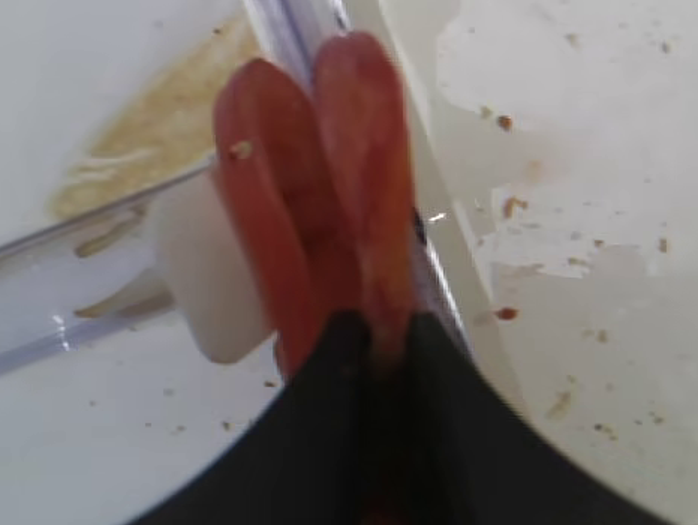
Question: distance from camera to point (138, 185)? Answer in a sentence.
Answer: The range from the camera to point (138, 185) is 20.4 cm.

Question: Does point (77, 72) lie farther from the camera than point (198, 326)? Write 1 for yes and 0 for no.
Answer: 1

Question: Quick one: point (210, 174) nearer the lens than point (33, 164)? Write 1 for yes and 0 for no.
Answer: 1

Question: How far away from the viewer does point (208, 222) sit? Answer in a sentence.
Answer: The camera is separated from point (208, 222) by 15.4 cm.

Question: Checking: how far is point (138, 185) from point (198, 326)? Answer in a sentence.
Answer: The distance of point (138, 185) from point (198, 326) is about 6.9 cm.

Question: From the camera's point of view, is point (24, 317) more than 13 cm away? Write 1 for yes and 0 for no.
Answer: 1

